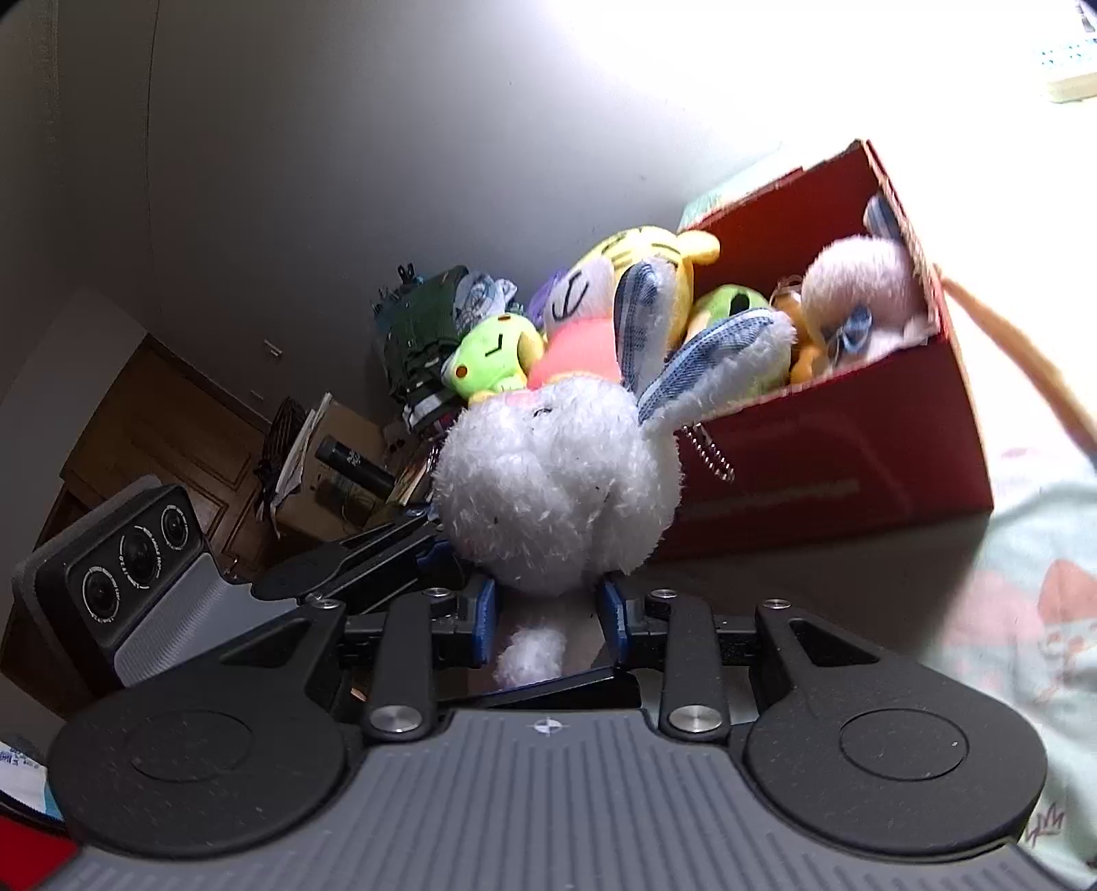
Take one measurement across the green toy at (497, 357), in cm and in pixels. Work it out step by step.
Real size ≈ 13.8 cm
Edge pixels: (463, 398), (529, 321)
Apparent size = √((529 - 463)² + (398 - 321)²) = 101 px
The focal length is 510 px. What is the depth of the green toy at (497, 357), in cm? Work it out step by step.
Depth = focal length · real size / apparent size = 510 · 13.8 / 101 = 69.7 cm
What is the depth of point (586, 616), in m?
0.124
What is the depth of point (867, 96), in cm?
46.1
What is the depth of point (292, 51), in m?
0.638
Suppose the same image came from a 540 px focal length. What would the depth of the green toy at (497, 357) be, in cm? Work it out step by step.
Depth = focal length · real size / apparent size = 540 · 13.8 / 101 = 73.8 cm
